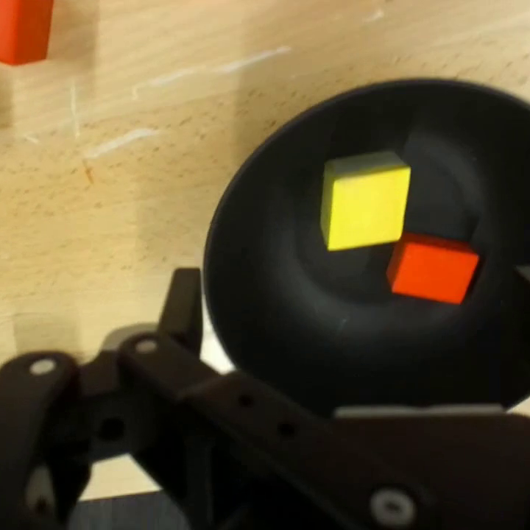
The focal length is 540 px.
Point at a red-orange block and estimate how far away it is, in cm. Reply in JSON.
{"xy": [432, 274], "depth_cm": 27.2}
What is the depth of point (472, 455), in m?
0.085
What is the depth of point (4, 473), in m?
0.079
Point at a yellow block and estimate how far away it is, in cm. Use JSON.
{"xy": [368, 205], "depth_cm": 23.5}
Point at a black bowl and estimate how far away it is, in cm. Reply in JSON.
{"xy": [266, 302], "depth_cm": 27.9}
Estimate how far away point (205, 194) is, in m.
0.281
